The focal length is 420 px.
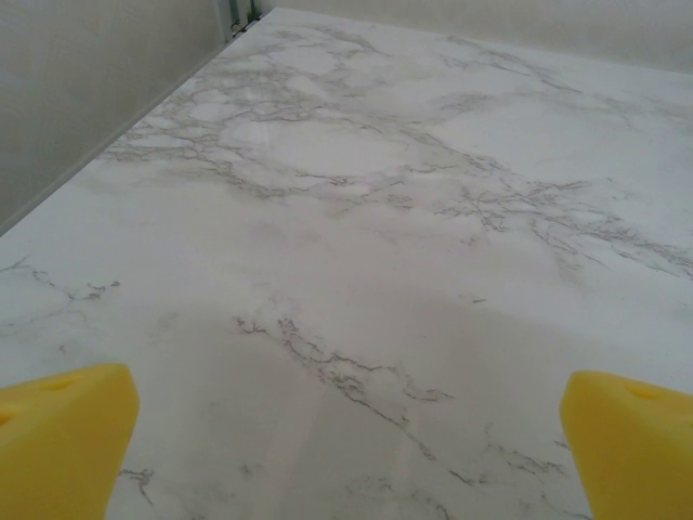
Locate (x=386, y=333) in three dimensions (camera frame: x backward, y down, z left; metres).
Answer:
(-0.187, 0.033, -0.018)

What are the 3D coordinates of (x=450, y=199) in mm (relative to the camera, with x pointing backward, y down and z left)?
(-241, -34, -61)

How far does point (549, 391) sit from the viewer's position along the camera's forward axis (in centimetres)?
17.1

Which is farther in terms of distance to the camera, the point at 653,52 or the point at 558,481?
the point at 653,52

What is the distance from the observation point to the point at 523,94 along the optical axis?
31.5 centimetres

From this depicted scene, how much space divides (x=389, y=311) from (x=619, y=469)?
0.123 meters

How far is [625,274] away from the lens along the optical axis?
0.208m

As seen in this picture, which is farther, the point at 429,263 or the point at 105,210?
the point at 105,210

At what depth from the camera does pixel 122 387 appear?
9.0 cm

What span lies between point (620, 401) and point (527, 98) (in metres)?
0.290

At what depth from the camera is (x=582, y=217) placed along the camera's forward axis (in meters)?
0.234

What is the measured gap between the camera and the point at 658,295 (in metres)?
0.201

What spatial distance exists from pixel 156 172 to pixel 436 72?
8.87 inches

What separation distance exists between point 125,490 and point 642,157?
0.329 metres

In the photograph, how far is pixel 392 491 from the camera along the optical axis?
14.7cm

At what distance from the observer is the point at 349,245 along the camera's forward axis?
0.718ft

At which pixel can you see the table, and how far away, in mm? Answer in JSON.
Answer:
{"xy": [282, 135], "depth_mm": 279}

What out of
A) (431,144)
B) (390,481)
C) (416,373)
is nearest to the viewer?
(390,481)
